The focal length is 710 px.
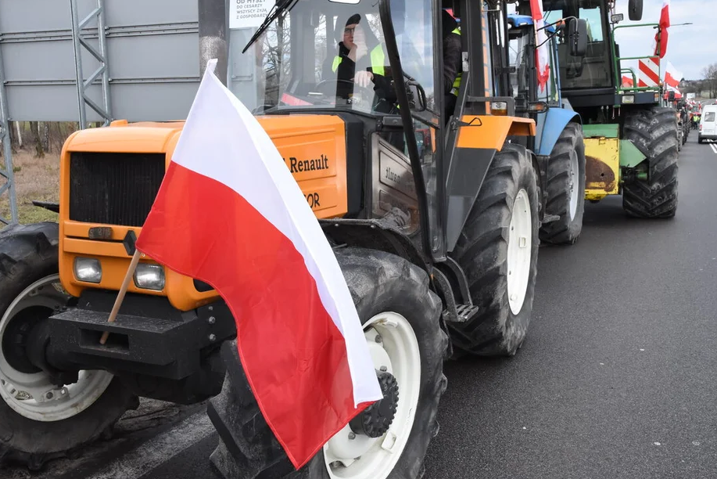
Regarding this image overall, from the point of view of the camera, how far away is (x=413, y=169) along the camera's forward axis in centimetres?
344

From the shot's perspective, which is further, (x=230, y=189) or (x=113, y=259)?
(x=113, y=259)

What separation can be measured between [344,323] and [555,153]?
596 centimetres

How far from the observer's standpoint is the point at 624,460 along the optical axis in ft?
11.5

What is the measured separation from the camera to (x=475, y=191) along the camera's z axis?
427cm

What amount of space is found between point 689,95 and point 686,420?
66320 millimetres

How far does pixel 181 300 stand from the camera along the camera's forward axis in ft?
9.03

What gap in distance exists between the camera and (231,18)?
374 centimetres

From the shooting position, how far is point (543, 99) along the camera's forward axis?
7.64 meters

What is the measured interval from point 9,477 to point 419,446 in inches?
77.8

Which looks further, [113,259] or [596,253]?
[596,253]

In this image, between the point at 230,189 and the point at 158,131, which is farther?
the point at 158,131

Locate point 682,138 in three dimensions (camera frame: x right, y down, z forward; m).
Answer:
(14.29, -4.42, 31.16)

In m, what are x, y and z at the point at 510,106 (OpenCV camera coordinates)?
(1.07, -0.93, 4.97)

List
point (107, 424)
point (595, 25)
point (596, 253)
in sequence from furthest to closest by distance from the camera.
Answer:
point (595, 25), point (596, 253), point (107, 424)

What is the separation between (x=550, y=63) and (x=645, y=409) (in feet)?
16.7

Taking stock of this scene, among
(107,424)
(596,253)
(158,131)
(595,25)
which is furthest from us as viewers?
(595,25)

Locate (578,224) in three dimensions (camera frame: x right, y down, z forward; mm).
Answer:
(2717, -187, 8717)

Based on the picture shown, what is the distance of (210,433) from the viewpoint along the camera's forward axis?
383cm

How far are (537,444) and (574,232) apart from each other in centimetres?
522

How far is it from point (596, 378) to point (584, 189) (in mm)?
4774

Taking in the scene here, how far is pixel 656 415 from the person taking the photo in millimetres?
3992

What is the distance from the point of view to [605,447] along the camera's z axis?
3.64m
